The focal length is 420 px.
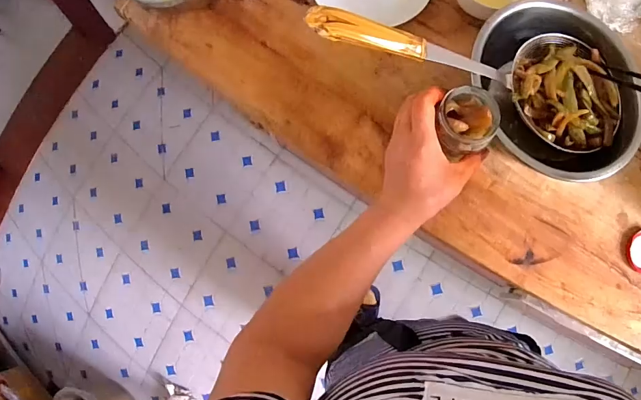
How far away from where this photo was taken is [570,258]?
0.478m

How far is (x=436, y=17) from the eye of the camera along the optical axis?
544 mm

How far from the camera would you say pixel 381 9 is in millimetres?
536

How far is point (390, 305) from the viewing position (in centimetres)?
132.1

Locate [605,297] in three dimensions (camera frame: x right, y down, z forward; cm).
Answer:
(37.3, 14.6, 46.3)

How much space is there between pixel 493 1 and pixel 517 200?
28.1 centimetres

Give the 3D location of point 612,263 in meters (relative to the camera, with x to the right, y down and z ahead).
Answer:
(0.388, 0.098, 0.469)

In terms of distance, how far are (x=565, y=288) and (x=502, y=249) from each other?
106 millimetres

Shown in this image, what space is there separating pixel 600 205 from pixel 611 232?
0.140 feet

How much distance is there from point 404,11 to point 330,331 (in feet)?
1.409

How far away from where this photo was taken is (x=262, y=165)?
1.415 metres

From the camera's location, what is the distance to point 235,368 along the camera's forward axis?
1.055ft

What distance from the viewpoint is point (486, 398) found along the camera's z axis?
256mm

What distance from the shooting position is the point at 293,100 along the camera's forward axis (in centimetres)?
53.6

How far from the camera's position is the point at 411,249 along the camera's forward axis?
1350 millimetres

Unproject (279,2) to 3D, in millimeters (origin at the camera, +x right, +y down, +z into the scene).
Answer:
(-75, -277, 563)
